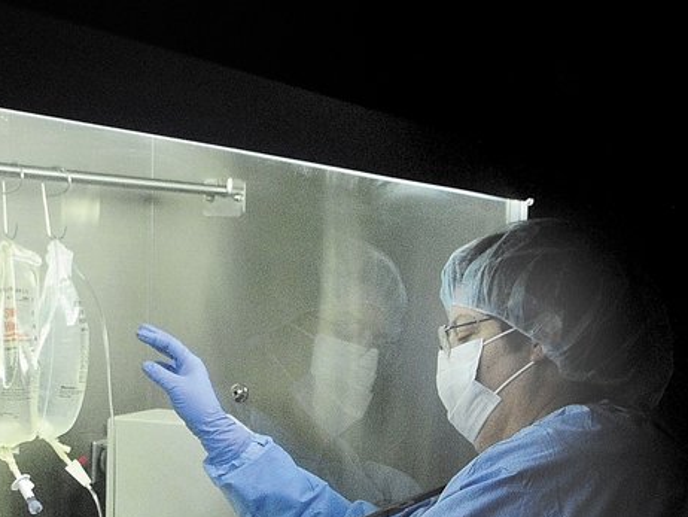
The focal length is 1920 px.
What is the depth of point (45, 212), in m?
2.264
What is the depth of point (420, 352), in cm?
274.4
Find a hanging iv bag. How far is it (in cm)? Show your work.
Position in the image: (8, 362)
Edge pixels: (8, 240), (29, 508)
Size in pixels = √((29 - 8)² + (508 - 240)²) = 269 px
True size ≈ 31.0 cm
Depth = focal length × true size / size in pixels = 1920 × 31.0 / 269 = 221.3 cm
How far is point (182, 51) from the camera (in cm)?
180.2
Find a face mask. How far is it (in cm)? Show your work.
Position in the image: (468, 388)
Edge pixels: (466, 440), (469, 340)
Size in pixels = √((469 - 466)² + (440 - 340)²) = 100 px
True size ≈ 13.8 cm
Depth = focal length × true size / size in pixels = 1920 × 13.8 / 100 = 265.0 cm
